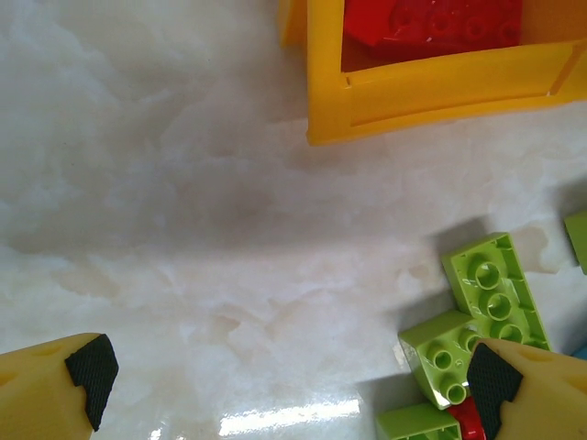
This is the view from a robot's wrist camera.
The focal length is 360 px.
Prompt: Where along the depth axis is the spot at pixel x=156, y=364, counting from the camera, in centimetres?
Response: Estimated at 16.3 cm.

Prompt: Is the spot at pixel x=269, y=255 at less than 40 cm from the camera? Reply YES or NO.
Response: YES.

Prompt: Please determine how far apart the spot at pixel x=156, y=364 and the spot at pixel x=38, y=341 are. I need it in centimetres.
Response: approx 5.2 cm

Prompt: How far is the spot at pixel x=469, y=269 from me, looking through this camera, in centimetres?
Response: Depth: 17.0 cm.

